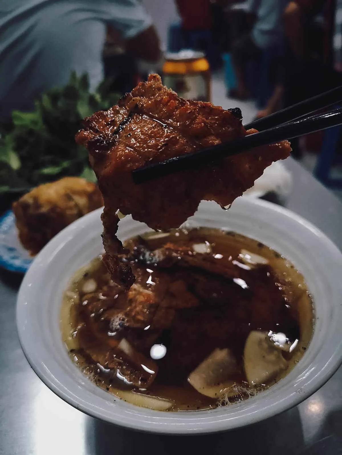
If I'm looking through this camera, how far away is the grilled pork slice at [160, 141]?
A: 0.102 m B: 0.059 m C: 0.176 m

C

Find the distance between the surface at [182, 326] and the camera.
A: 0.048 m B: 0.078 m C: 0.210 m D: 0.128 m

C

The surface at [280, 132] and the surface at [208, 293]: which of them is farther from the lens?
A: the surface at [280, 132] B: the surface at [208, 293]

B

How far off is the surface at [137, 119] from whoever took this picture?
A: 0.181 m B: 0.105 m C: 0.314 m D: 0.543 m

A

